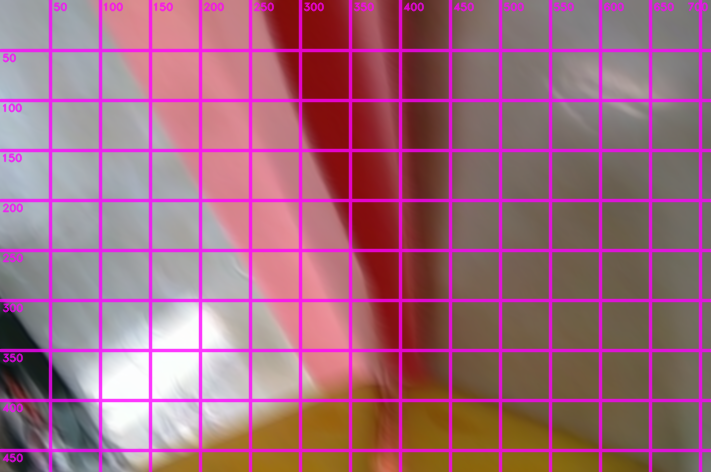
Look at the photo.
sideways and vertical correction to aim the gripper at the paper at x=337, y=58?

6 millimeters to the left and 48 millimeters up, roughly.

